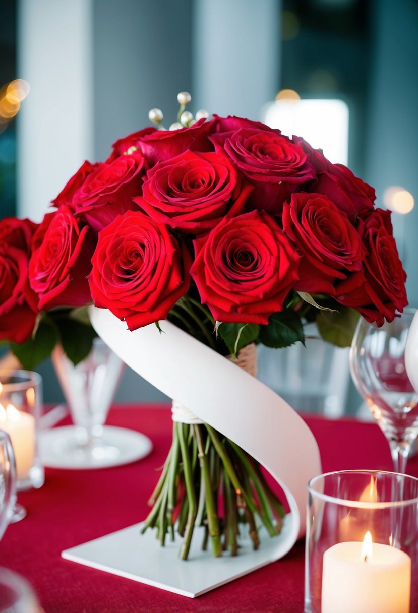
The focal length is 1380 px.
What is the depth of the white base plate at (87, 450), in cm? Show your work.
Edge pixels: (39, 447), (152, 447)
Real span ≈ 15.6 cm
Apparent span = 152 - 39 = 113 px
Depth = focal length × real span / apparent span = 1380 × 15.6 / 113 = 190.5 cm
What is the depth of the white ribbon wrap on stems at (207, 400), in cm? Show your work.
Edge pixels: (90, 306), (304, 523)
Real span ≈ 30.4 cm
Apparent span = √((304 - 90)² + (523 - 306)²) = 305 px
Depth = focal length × real span / apparent span = 1380 × 30.4 / 305 = 137.5 cm
